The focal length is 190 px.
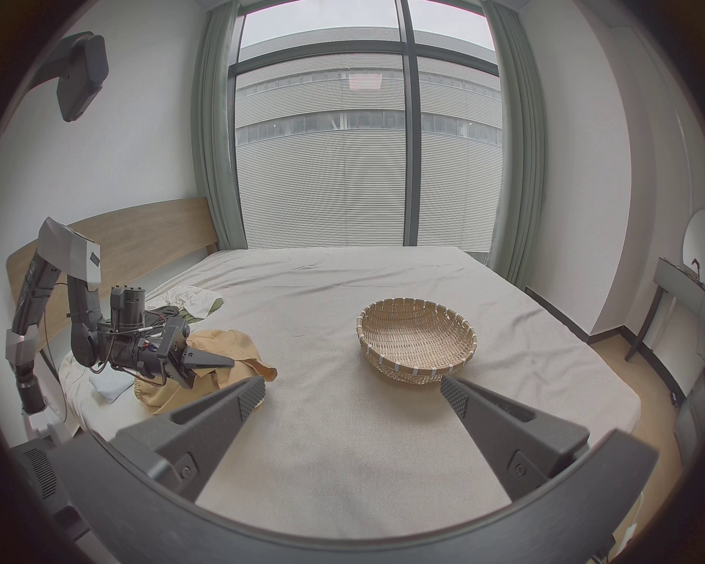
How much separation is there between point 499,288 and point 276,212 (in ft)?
5.130

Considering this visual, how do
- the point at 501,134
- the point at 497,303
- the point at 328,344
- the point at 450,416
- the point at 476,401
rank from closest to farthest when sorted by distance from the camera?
the point at 476,401 < the point at 450,416 < the point at 328,344 < the point at 497,303 < the point at 501,134

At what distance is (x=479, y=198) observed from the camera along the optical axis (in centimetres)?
122.2

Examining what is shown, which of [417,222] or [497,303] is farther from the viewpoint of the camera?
[417,222]

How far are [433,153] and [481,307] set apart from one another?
114.3 cm

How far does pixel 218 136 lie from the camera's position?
101.1 cm

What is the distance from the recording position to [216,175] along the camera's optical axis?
1.142 m

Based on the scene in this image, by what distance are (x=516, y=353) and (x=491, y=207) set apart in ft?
4.378

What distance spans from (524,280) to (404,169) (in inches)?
54.16

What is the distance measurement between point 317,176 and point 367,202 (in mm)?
425

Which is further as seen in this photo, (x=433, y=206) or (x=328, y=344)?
(x=433, y=206)

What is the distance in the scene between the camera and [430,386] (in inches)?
13.44

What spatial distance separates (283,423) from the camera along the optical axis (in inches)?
11.26

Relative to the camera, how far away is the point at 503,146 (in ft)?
3.241

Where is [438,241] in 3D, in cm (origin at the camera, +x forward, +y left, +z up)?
(139.7, -67.4, 32.7)

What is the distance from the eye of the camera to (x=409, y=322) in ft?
1.764

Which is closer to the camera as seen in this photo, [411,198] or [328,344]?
[328,344]

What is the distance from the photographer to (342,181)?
132.4 cm

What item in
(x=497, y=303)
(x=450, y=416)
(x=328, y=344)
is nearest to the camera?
(x=450, y=416)

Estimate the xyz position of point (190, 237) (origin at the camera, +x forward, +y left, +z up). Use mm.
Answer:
(1110, 1180, 331)

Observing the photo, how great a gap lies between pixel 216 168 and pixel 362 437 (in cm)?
176.0

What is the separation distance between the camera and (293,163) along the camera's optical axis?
1.263 m

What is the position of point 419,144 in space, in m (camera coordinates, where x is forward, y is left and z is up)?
(1.103, -0.466, 0.963)
